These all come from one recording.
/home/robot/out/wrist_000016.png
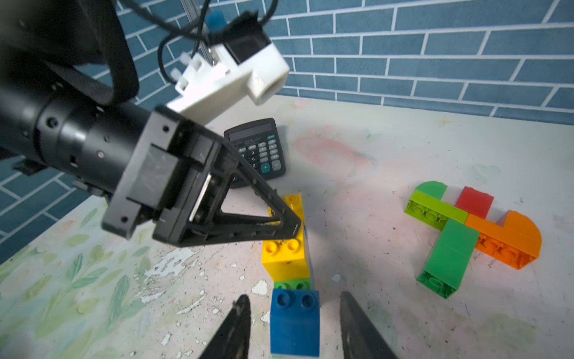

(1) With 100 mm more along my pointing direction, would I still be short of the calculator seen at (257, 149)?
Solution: yes
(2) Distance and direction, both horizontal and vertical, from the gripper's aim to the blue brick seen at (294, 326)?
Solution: I'd say 2 mm right and 43 mm down.
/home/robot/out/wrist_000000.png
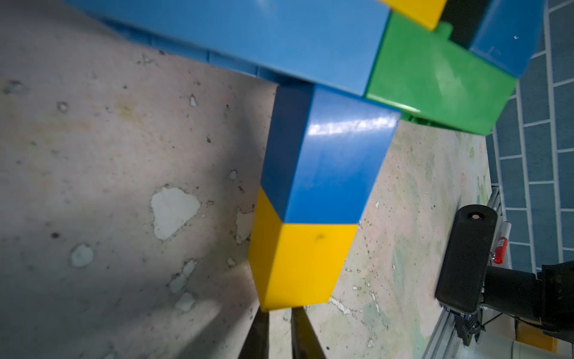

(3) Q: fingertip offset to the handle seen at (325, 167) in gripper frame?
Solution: Roughly 14 mm right, 66 mm up and 2 mm back.
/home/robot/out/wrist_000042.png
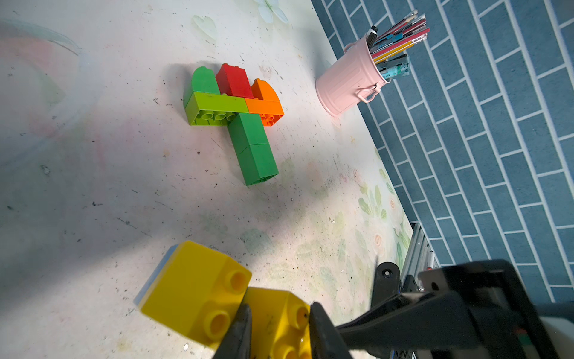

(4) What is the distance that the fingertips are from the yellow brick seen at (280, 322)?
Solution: 15 mm in a straight line.
